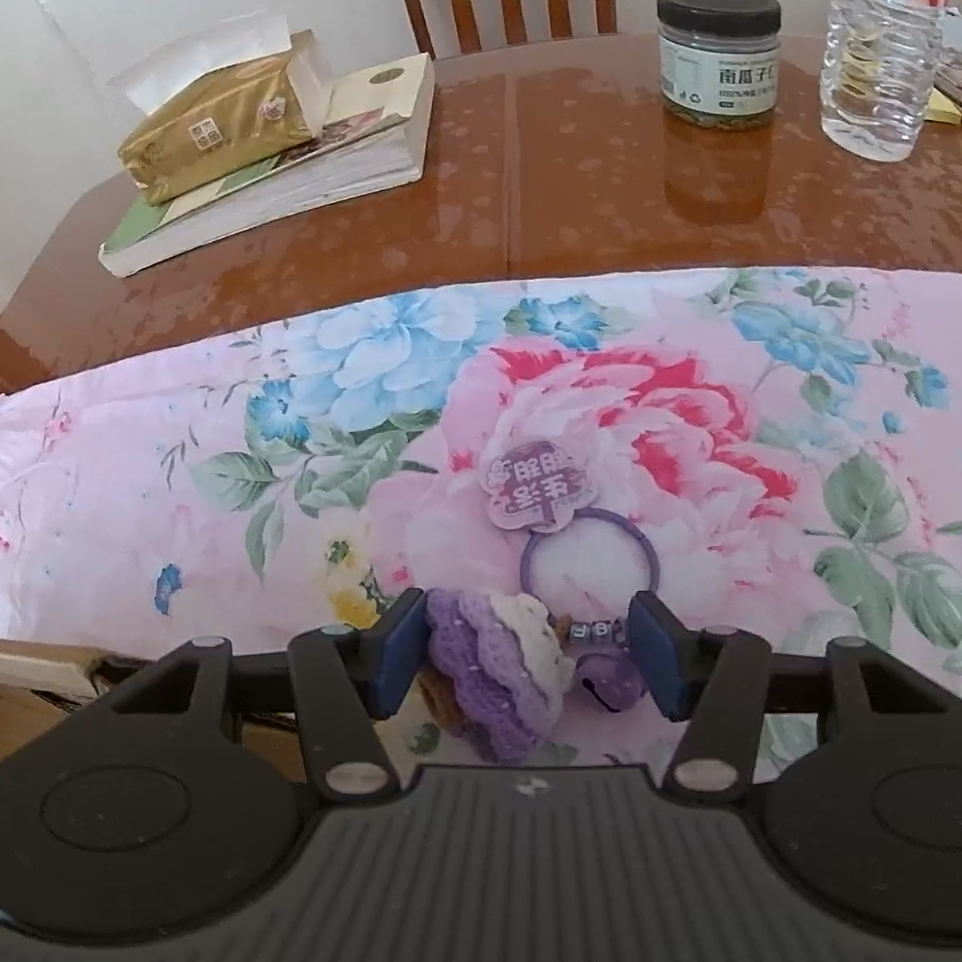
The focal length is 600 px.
Wider than 0.6 inches? I mean the flower-shaped tag. (Y/N)
Answer: Y
From the camera's point of view, which is nearer: the floral pink cloth or the thick book?
Answer: the floral pink cloth
distance the little purple bell near (609, 683) and the brown table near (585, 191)
Answer: approximately 9.2 inches
Guess how far the purple crochet charm is from the lens.
Answer: approximately 5.3 inches
Identify the one closer to the camera: the brown table or the flower-shaped tag.
Answer: the flower-shaped tag
